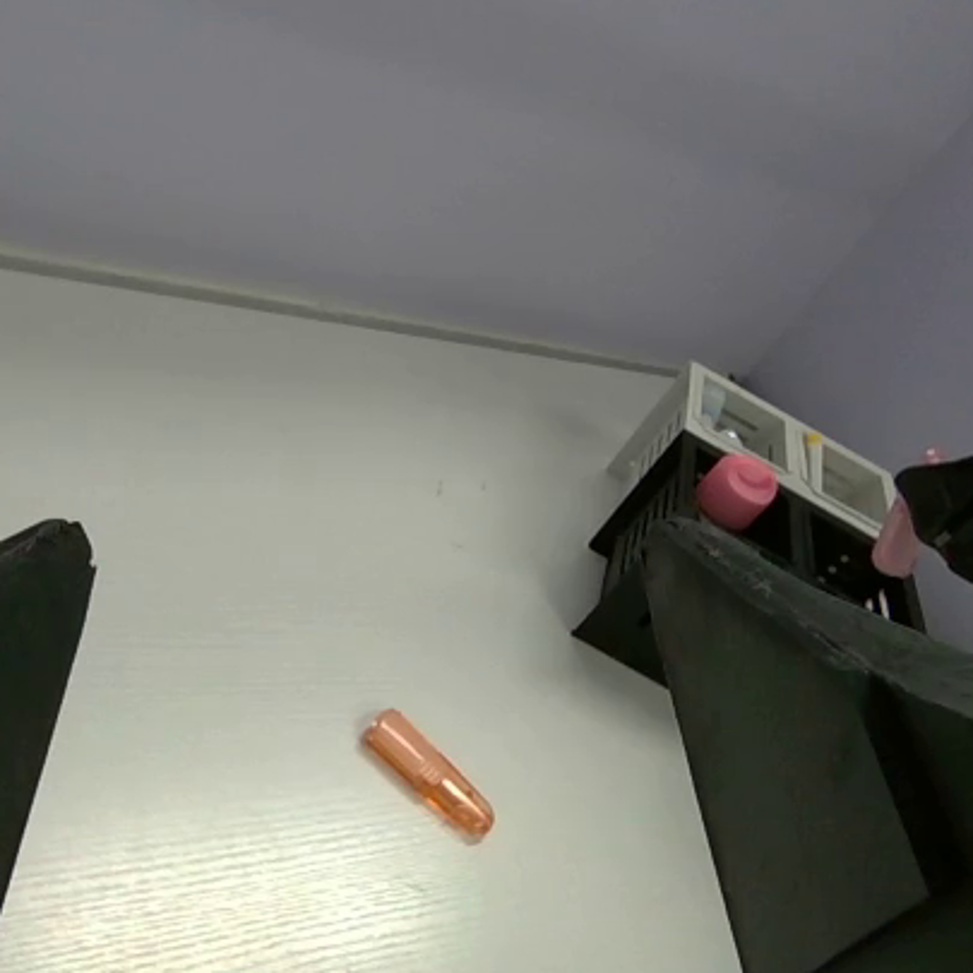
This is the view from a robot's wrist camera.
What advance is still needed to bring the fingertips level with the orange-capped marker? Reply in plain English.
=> The gripper's remaining advance to be level with the orange-capped marker is 11.6 cm.
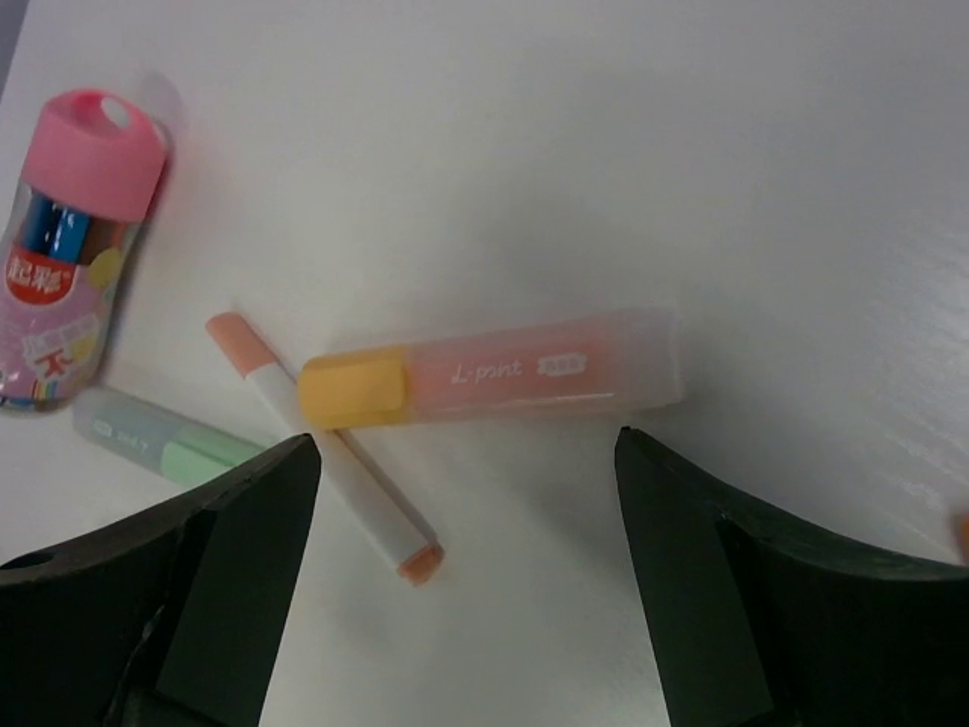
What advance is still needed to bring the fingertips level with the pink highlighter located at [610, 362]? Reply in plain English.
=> The gripper's remaining advance to be level with the pink highlighter located at [610, 362] is 1.4 cm.
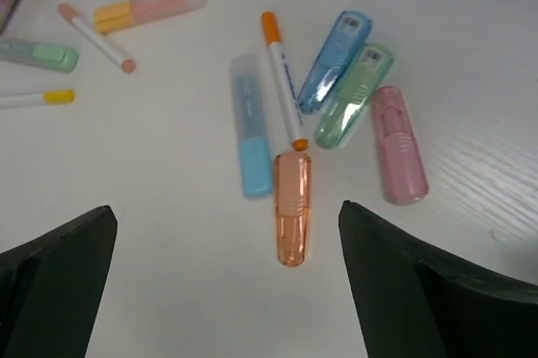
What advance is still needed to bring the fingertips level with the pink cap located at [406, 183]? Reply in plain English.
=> The gripper's remaining advance to be level with the pink cap located at [406, 183] is 8.5 cm.
